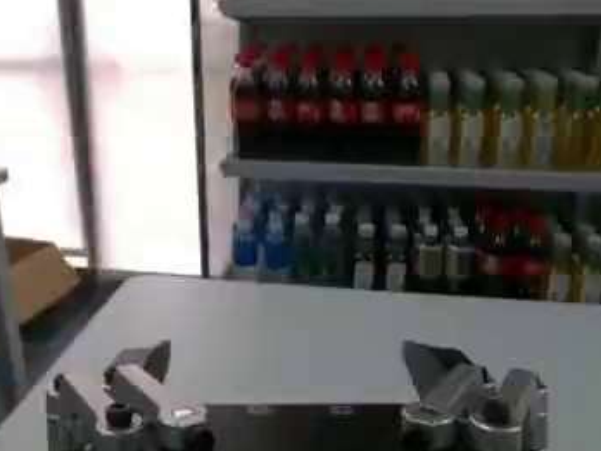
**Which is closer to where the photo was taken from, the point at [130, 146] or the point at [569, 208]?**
It looks like the point at [569, 208] is nearer.

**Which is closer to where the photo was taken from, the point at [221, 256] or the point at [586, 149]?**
It looks like the point at [586, 149] is nearer.

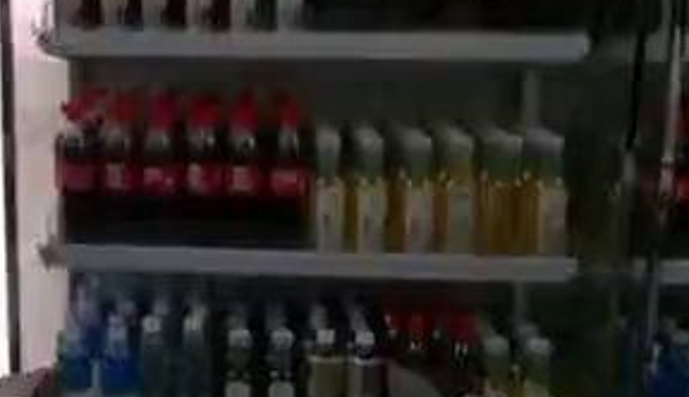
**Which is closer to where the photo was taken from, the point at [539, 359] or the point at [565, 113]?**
It looks like the point at [539, 359] is nearer.

